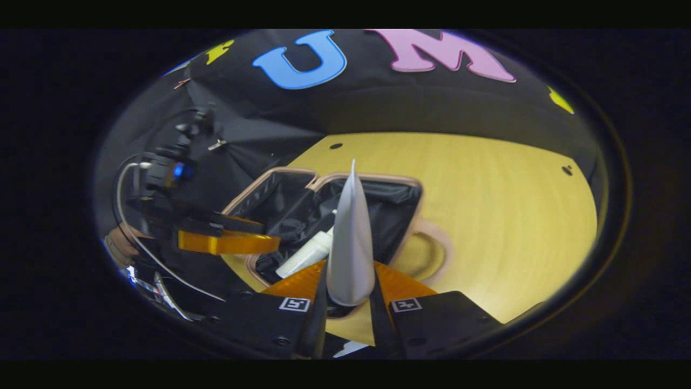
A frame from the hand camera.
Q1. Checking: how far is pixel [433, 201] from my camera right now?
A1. The depth is 30.1cm.

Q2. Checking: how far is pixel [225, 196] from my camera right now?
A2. Roughly 75.6cm.

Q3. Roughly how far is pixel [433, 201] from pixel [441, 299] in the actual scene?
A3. ~27.8cm

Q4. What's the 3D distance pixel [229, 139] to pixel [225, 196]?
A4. That's roughly 40.3cm.

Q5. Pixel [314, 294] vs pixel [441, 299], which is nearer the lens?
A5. Pixel [441, 299].

